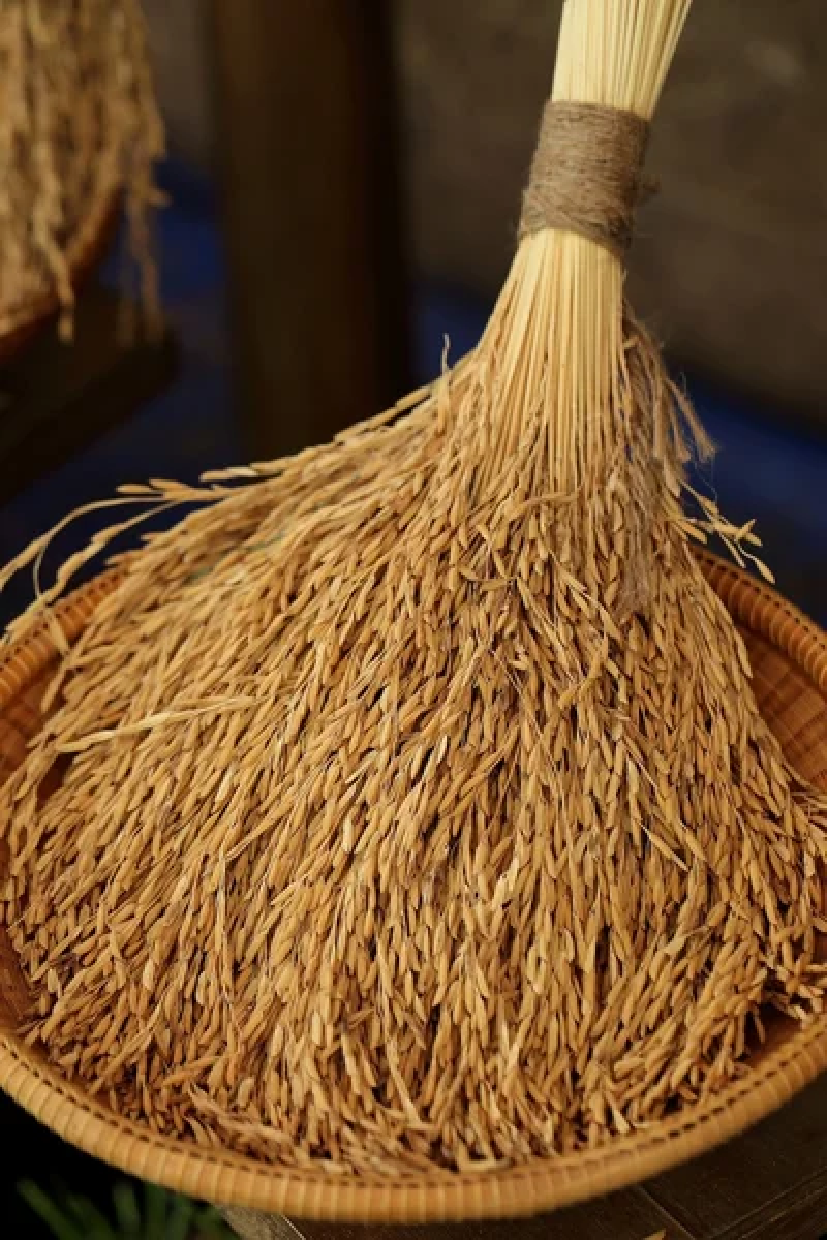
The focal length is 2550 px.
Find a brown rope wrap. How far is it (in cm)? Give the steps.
Pixel: (588, 174)
Edge pixels: (579, 232), (596, 104)
Apparent span = sqrt((596 - 579)^2 + (232 - 104)^2) = 129 px
Actual span ≈ 4.0 cm
Depth = focal length * actual span / apparent span = 2550 * 4.0 / 129 = 79.1 cm
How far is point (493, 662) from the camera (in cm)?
76.7
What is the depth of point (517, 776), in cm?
76.4
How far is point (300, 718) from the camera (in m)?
0.777
